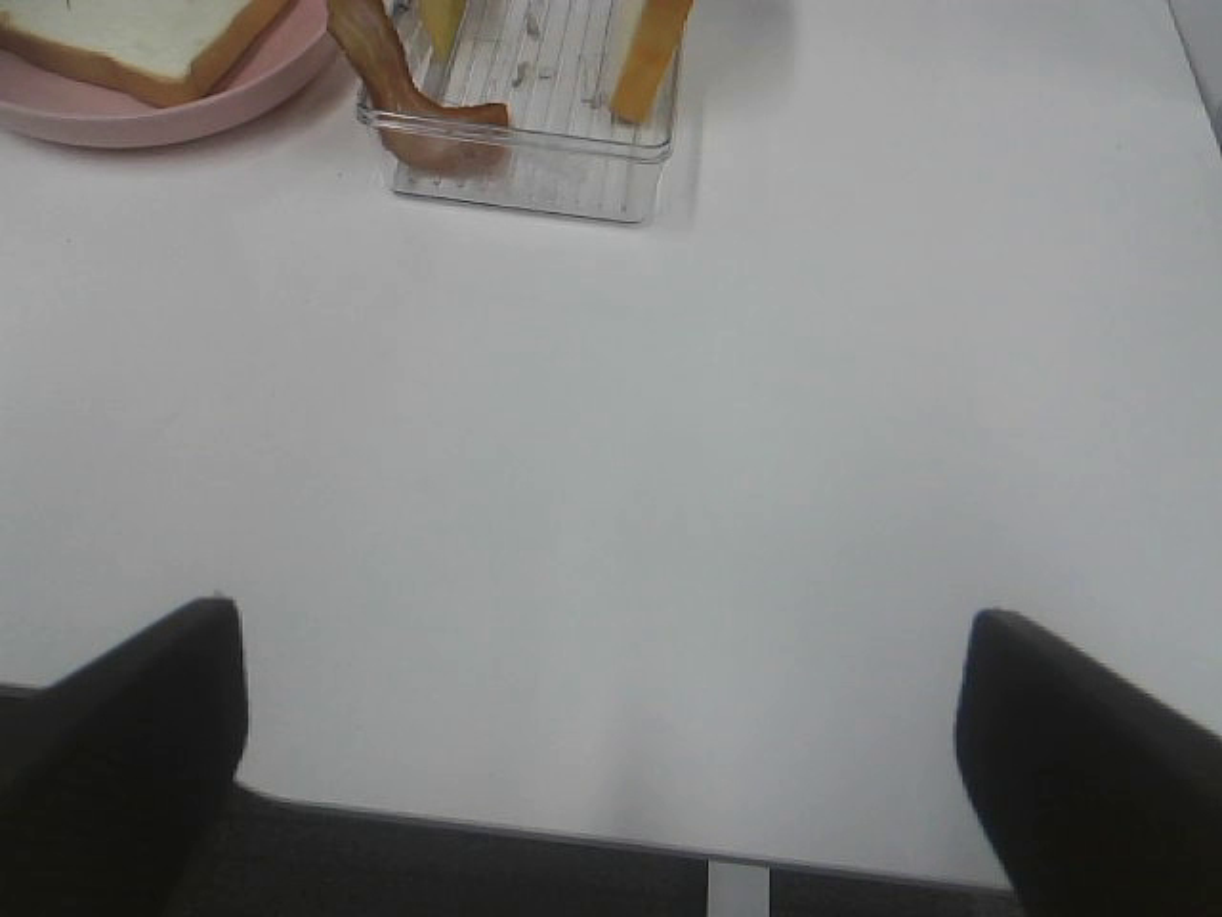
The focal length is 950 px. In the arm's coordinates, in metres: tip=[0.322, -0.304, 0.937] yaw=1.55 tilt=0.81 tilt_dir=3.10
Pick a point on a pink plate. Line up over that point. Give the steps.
Pink plate: at (48, 106)
Going straight down, the gripper lands at: (581, 797)
Offset right in the image ≈ -0.243 m
Offset up in the image ≈ 0.292 m
Image right, in the arm's axes = (cos(yaw), sin(yaw)) = (cos(1.55), sin(1.55)) = (0.021, 1.000)
Image up, in the arm's axes = (-sin(yaw), cos(yaw)) = (-1.000, 0.021)
Move = offset right × image right + offset up × image up = -0.243 × (0.021, 1.000) + 0.292 × (-1.000, 0.021) = (-0.297, -0.237) m
Target = tip + move = (0.322, -0.304) + (-0.297, -0.237) = (0.025, -0.541) m
Distance to move = √((-0.297)² + (-0.237)²) = 0.380 m
Lined up already (within 0.02 m)? 0.380 ≥ 0.02, so no
